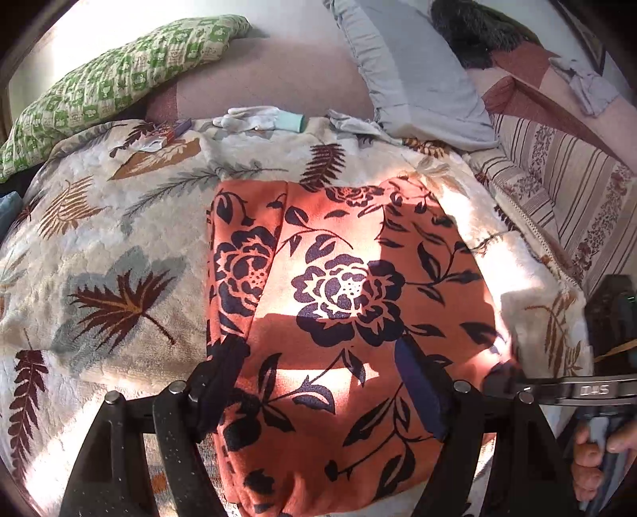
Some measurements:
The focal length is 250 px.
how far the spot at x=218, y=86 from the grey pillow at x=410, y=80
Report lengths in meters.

approximately 0.394 meters

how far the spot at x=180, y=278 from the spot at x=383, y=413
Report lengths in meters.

approximately 0.192 meters

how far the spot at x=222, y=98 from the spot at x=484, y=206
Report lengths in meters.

approximately 0.572 meters

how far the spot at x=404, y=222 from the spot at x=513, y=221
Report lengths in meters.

approximately 0.367 meters

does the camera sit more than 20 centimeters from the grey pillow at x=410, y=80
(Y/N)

Y

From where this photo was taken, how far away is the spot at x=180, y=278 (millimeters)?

approximately 193 millimeters

